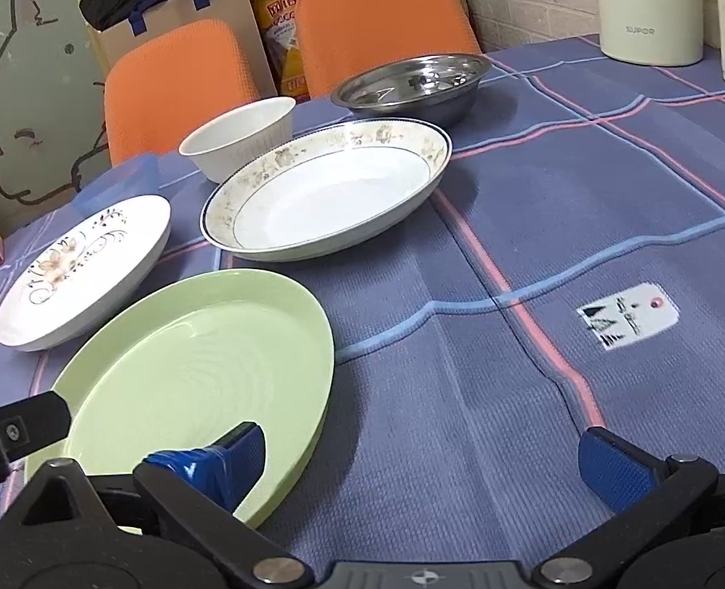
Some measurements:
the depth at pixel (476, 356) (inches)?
approx. 7.8 inches

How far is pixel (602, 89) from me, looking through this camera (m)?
approx. 0.398 meters

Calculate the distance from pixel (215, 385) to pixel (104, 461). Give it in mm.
approx. 72 millimeters

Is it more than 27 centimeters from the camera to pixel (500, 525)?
nope

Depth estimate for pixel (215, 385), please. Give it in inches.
approx. 9.1 inches

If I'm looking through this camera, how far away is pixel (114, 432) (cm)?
approx. 22.7 centimeters

